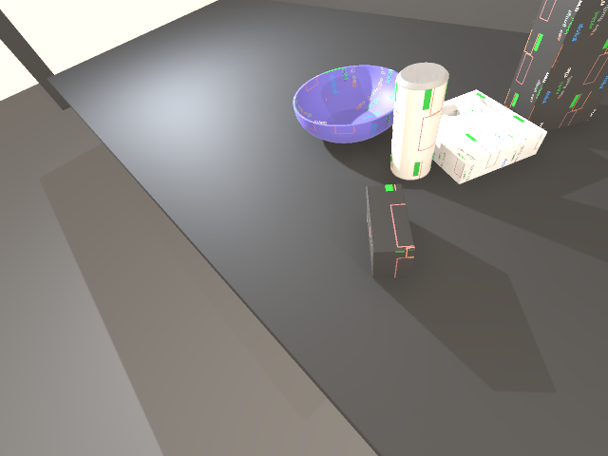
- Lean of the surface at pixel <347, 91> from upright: 44 degrees
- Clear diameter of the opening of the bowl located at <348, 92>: 17.0 centimeters
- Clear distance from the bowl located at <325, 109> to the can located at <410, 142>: 2.9 centimeters
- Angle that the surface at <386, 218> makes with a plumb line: 90 degrees
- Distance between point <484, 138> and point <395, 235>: 20.7 centimeters
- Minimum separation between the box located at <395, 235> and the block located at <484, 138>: 9.3 centimeters
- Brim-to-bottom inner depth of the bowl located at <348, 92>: 5.5 centimeters
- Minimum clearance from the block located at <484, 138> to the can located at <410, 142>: 1.0 centimeters
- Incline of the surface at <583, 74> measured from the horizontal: 90 degrees
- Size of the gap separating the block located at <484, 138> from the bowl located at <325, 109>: 1.0 centimeters
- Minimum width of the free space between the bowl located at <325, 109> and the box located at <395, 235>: 11.4 centimeters
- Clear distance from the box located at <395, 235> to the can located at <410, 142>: 5.9 centimeters
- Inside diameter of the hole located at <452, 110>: 2.9 centimeters
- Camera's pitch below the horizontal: 51 degrees
